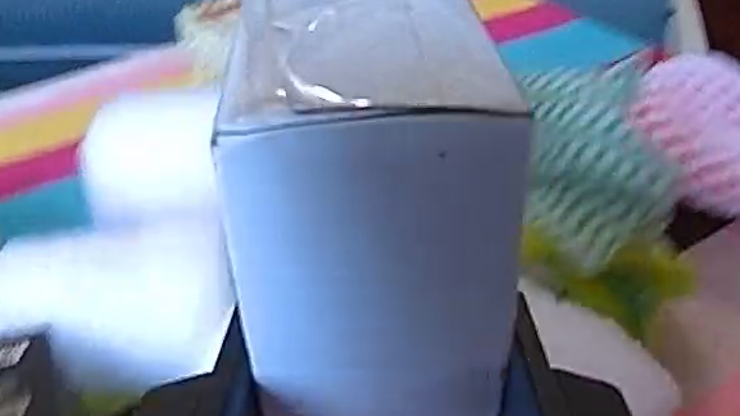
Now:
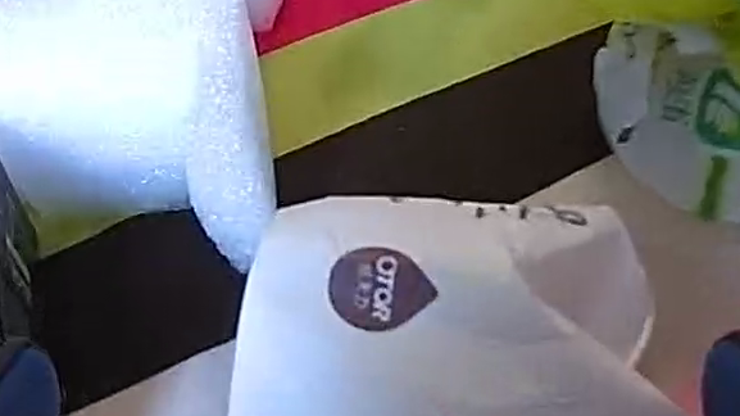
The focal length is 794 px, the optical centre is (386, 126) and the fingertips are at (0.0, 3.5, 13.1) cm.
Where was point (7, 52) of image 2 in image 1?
[73, 278]
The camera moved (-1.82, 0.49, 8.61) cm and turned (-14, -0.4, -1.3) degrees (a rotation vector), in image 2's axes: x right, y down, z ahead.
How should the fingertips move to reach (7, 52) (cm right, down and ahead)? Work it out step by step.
Match in image 1: (73, 278)
Lens distortion: significant, but it mostly cancels in the depth
With the camera's turn undone = (73, 278) rotated by (14, 0.4, 1.3) degrees = (83, 75)
Disparity in x = 83 - 7 = 76 px
Pixels from centre = 83 - 386 = -303 px
Depth = (focal length * move right - pixels from centre * move ahead) / disparity = (794 * (-1.82) - (-303) * 8.61) / 76 = (-1445.08 - (-2608.83)) / 76 = 1163.75 / 76 = 15.3 cm
Right of the camera ~ -8.0 cm
Down from the camera ~ -1.6 cm
From the fingertips = (right, down, depth) - fingertips = (-8.0, -1.6, 15.3) - (0.0, 3.5, 13.1) = (-8.0, -5.1, 2.2) cm
Between the fingers? no
